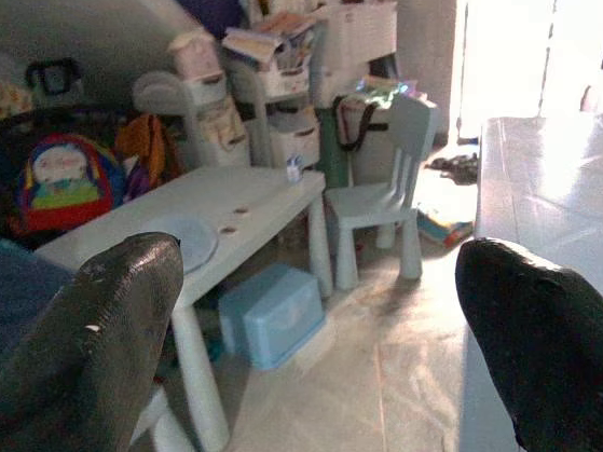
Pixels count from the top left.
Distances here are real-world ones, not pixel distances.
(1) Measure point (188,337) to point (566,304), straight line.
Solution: 91.7 cm.
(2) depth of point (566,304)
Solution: 7.0 cm.
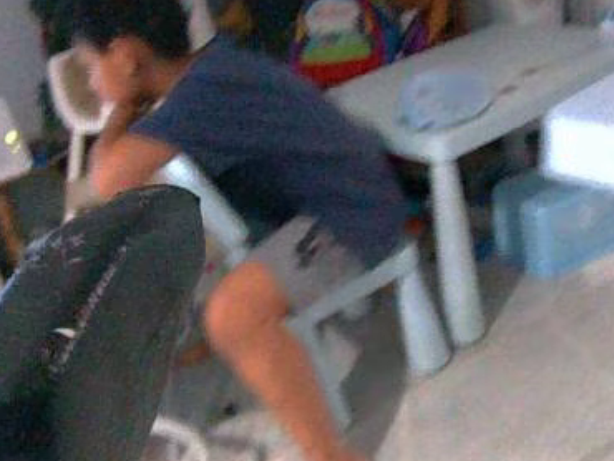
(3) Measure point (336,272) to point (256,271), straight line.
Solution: 15.9 cm.
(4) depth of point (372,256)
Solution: 114.9 cm.
